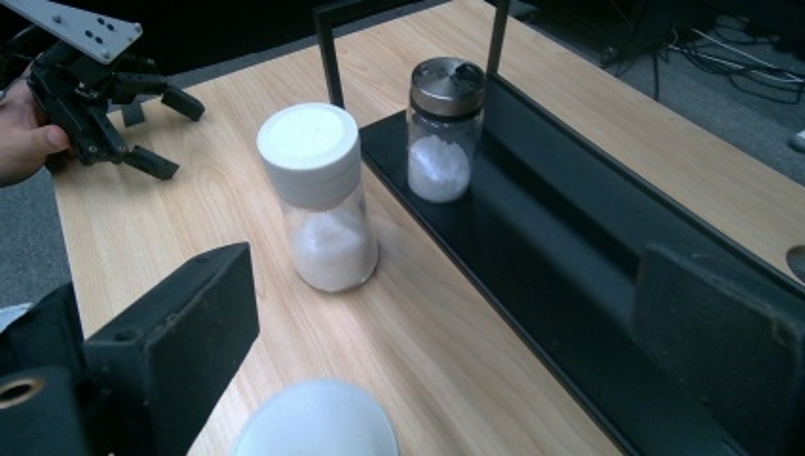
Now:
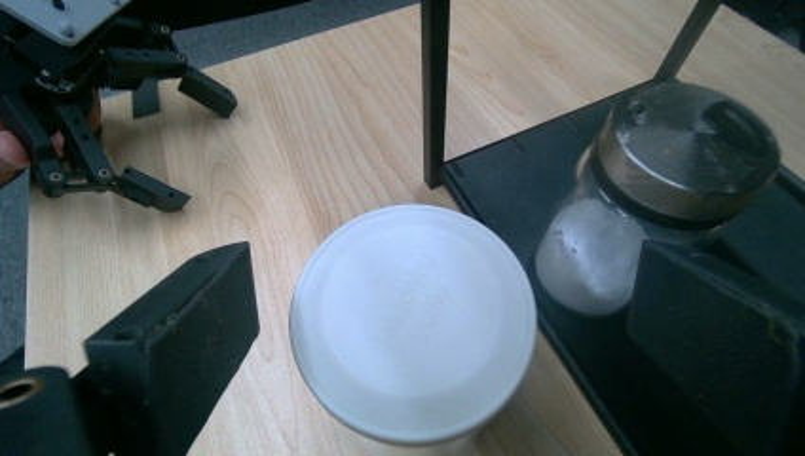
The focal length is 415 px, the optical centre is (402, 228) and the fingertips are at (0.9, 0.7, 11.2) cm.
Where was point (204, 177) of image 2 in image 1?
[184, 159]
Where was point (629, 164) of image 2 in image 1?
[423, 91]
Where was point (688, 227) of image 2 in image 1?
[460, 119]
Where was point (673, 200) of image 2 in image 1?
[444, 105]
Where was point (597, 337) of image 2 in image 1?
[449, 214]
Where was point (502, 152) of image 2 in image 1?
[387, 124]
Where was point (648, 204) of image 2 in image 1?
[436, 111]
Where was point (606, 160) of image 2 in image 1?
[415, 98]
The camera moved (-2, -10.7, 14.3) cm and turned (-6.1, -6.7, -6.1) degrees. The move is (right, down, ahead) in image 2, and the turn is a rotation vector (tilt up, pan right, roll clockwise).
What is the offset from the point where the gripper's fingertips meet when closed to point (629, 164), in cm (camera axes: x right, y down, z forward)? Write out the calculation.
Same point in image 1: (423, 91)
Lens distortion: small
Corrected for the turn = (423, 91) rotated by (6.1, 6.7, 6.1) degrees = (492, 43)
Disparity in x = 492 - 629 = -137 px
Pixels from centre = 492 - 402 = 90 px
Depth = (focal length · move right - pixels from centre · move ahead) / disparity = (415 · (-2) - 90 · 14.3) / (-137) = (-830 - 1287) / (-137) = -2117 / (-137) = 15.5 cm
Right of the camera = (x - centre x) · depth / focal length = (629 - 402) · 15.5 / 415 = 8.5 cm
Down from the camera = (y - centre y) · depth / focal length = (164 - 228) · 15.5 / 415 = -2.4 cm
From the fingertips = (right, down, depth) - fingertips = (8.5, -2.4, 15.5) - (0.9, 0.7, 11.2) = (7.6, -3.1, 4.3) cm
Is that point where the fingertips would close? no
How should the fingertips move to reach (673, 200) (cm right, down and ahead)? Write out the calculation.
Same point in image 1: (444, 105)
Lens distortion: small
Corrected for the turn = (444, 105) rotated by (6.1, 6.7, 6.1) degrees = (513, 60)
Disparity in x = 513 - 673 = -160 px
Pixels from centre = 513 - 402 = 111 px
Depth = (focal length · move right - pixels from centre · move ahead) / disparity = (415 · (-2) - 111 · 14.3) / (-160) = (-830 - 1587.3) / (-160) = -2417.3 / (-160) = 15.1 cm
Right of the camera = (x - centre x) · depth / focal length = (673 - 402) · 15.1 / 415 = 9.9 cm
Down from the camera = (y - centre y) · depth / focal length = (200 - 228) · 15.1 / 415 = -1.0 cm
From the fingertips = (right, down, depth) - fingertips = (9.9, -1.0, 15.1) - (0.9, 0.7, 11.2) = (9.0, -1.7, 3.9) cm
Is that point where the fingertips would close? no
